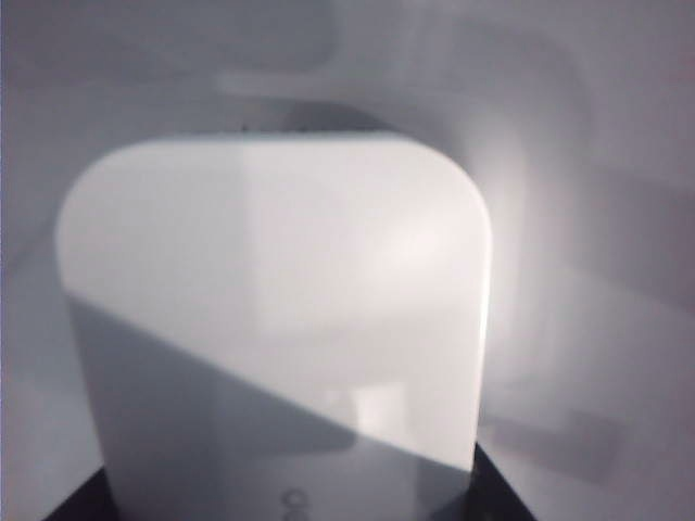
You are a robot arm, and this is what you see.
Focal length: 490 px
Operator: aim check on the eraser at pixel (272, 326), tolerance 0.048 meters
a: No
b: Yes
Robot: b
